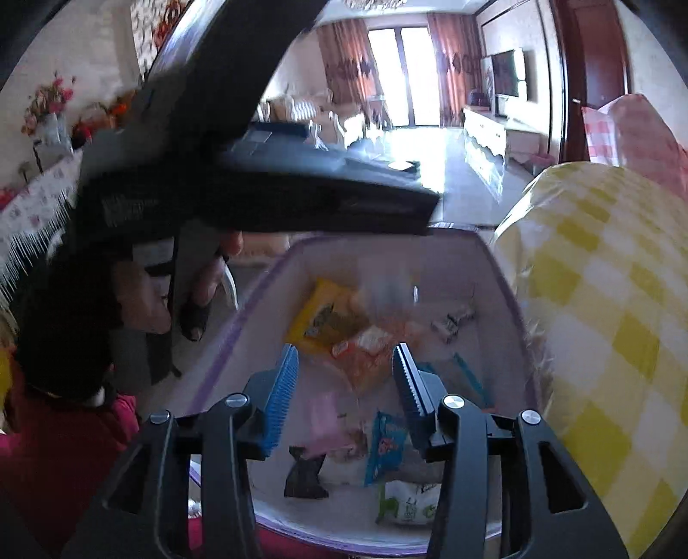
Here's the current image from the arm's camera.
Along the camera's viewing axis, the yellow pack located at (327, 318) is 305mm out.
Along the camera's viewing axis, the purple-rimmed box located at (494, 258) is 248mm out.
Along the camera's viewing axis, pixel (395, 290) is 328mm out.
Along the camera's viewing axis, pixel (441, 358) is 291mm out.
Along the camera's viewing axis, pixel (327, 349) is 296mm out.
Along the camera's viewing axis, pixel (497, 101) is 2979mm out.
